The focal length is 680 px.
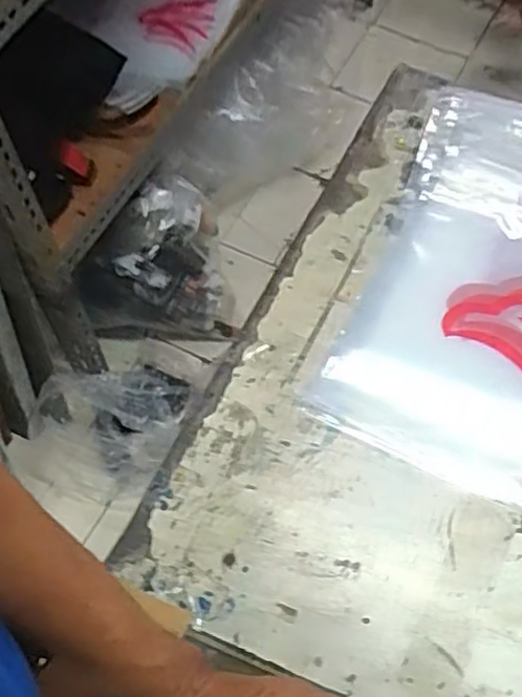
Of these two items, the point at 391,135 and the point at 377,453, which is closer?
the point at 377,453

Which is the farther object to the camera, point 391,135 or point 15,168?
point 15,168

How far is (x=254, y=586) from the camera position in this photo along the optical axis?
507 millimetres

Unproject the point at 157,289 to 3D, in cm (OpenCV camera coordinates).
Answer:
(-20.2, -10.4, 146.8)

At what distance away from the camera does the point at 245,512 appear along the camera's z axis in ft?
1.769

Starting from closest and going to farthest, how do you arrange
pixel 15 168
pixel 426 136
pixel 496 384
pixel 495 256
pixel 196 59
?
pixel 496 384 → pixel 495 256 → pixel 426 136 → pixel 15 168 → pixel 196 59

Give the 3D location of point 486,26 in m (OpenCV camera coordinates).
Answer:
(0.611, -0.819, 2.004)

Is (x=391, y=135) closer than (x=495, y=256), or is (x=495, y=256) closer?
(x=495, y=256)

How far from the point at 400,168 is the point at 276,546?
41.4 centimetres

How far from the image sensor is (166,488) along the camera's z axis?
555 millimetres

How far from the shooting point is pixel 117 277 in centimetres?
149.1

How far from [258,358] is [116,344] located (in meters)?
0.973

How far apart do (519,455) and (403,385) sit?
117mm

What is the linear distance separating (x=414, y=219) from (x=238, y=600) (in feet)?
1.324

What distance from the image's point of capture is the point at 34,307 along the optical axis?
1.253 m

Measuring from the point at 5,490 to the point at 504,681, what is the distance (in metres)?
0.369

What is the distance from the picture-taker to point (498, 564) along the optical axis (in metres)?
0.508

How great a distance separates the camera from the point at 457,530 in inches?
20.69

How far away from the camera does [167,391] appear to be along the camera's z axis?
1.353m

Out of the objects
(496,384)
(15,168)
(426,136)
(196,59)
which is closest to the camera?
(496,384)

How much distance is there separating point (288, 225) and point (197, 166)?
238 millimetres

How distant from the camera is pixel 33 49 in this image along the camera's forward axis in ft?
4.187

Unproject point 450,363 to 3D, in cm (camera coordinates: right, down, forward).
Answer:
(17.0, 1.6, 60.7)
